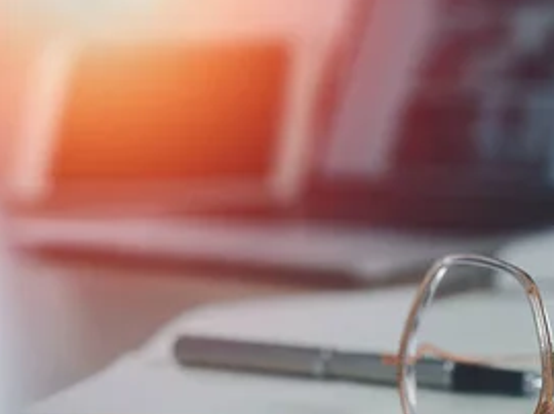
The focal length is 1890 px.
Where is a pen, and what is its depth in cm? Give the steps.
Location: (349, 363)
Opposite edges: (173, 347), (538, 384)
Span in the image = sqrt((538 - 173)^2 + (384 - 347)^2) = 367 px
Real span: about 11.1 cm
Distance from the camera = focal length * real span / span in the image = 1890 * 11.1 / 367 = 57.2 cm
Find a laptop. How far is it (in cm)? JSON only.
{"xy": [407, 95], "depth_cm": 104.4}
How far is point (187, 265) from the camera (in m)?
0.886
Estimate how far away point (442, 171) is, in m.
1.029
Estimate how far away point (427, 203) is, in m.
1.018
